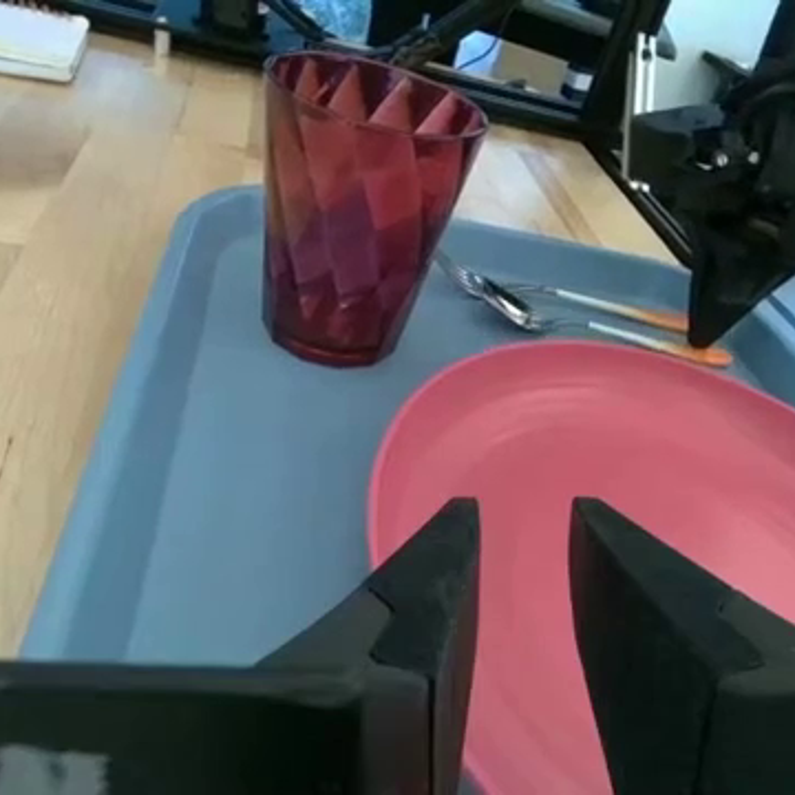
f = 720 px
Q: From this vantage point, how far off is the plate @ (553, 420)?
A. 18 centimetres
B. 33 centimetres
C. 113 centimetres
D. 61 centimetres
A: B
Q: Give the horizontal offset in the image from the fingertips to the cup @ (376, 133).
A. right: 4 centimetres
B. left: 4 centimetres
A: B
Q: Project the fingertip-to-cup vector onto the approach axis: how long is it?
A. 8 centimetres
B. 27 centimetres
C. 12 centimetres
D. 18 centimetres
A: D
